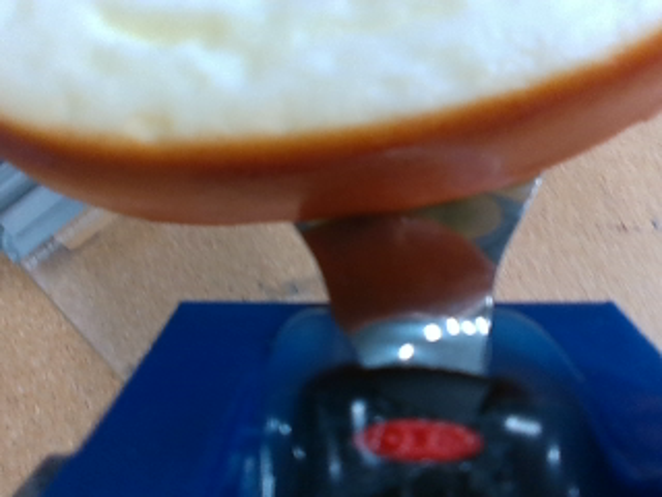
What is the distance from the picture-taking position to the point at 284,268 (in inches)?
15.22

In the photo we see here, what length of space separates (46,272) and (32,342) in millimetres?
43

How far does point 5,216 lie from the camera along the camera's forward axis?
1.052 feet

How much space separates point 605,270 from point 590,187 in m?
0.055

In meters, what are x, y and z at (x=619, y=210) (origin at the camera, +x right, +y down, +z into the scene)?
(0.173, -0.023, 0.397)

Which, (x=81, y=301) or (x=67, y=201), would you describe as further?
(x=81, y=301)

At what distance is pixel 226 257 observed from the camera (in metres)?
0.389

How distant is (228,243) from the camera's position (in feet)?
1.287

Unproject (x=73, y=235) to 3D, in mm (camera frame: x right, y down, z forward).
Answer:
(-159, -7, 378)

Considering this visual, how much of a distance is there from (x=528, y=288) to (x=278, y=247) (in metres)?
0.154

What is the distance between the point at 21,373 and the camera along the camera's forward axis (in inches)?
14.47

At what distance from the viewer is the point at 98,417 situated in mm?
359

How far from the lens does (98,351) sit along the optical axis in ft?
1.217

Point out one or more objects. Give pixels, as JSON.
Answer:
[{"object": "crust", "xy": [311, 177]}]

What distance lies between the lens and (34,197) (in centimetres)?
32.5

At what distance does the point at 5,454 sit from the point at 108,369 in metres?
0.070

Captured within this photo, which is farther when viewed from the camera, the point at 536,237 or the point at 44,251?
the point at 536,237
